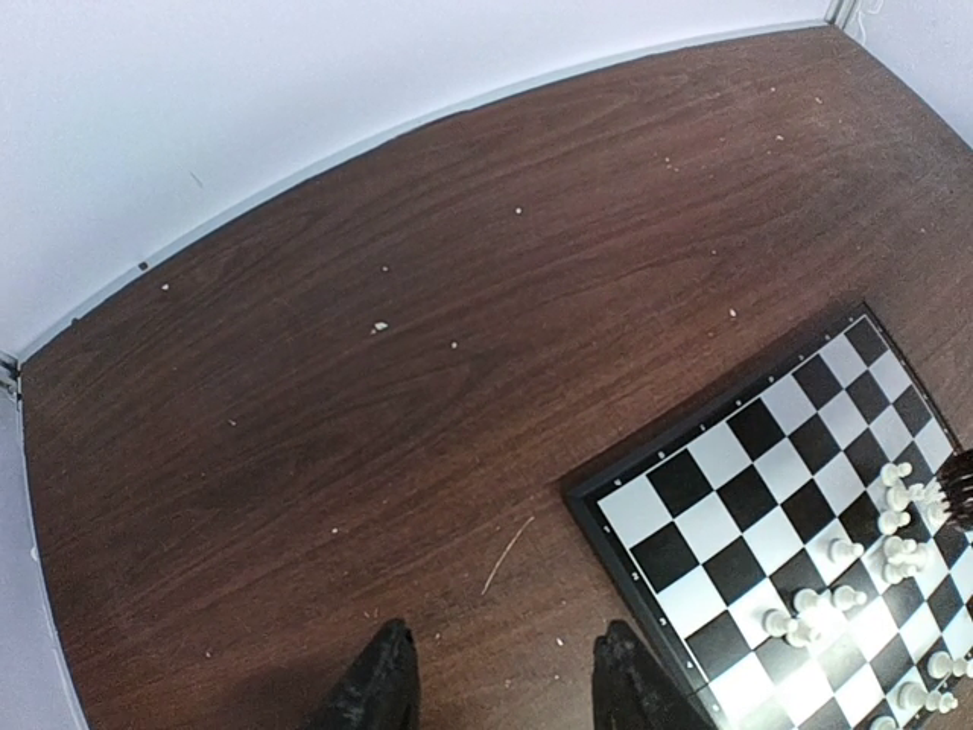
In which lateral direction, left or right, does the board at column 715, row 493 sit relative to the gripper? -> Right.
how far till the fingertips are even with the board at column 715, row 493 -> Approximately 16.7 cm.
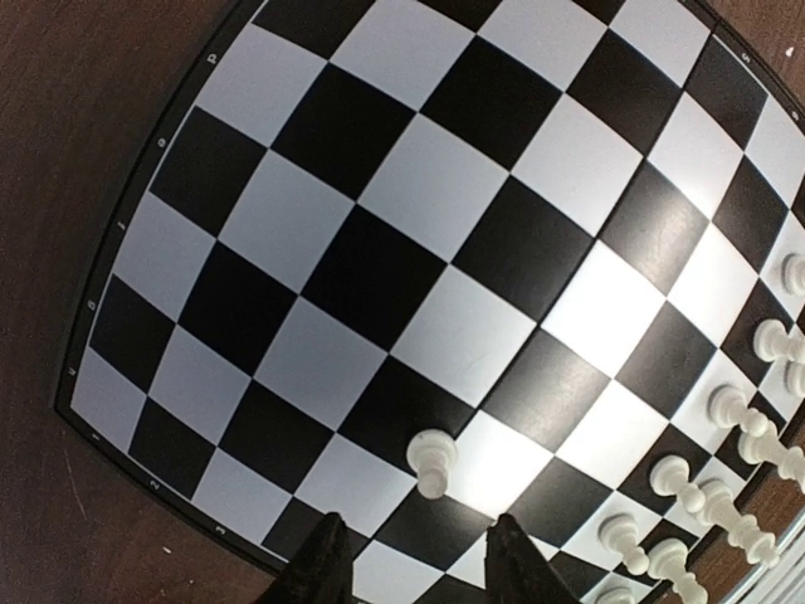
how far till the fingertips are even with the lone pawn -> Approximately 2.5 cm.
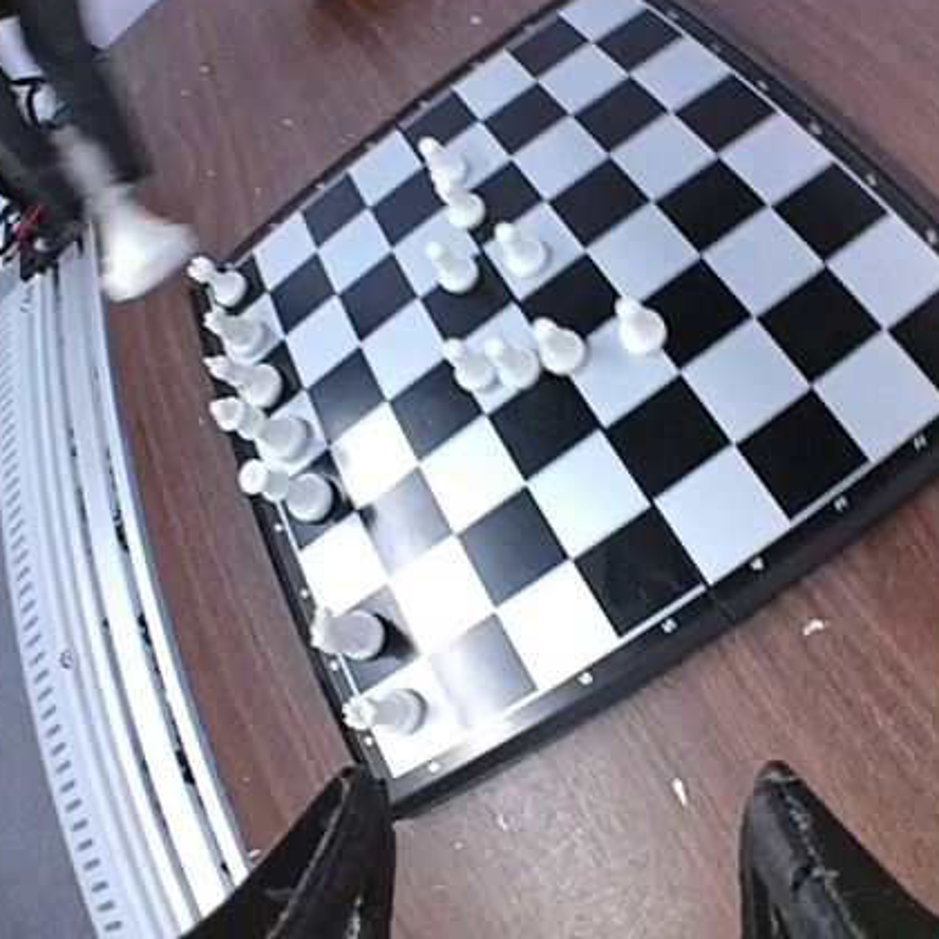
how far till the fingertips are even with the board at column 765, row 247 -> Approximately 19.4 cm.
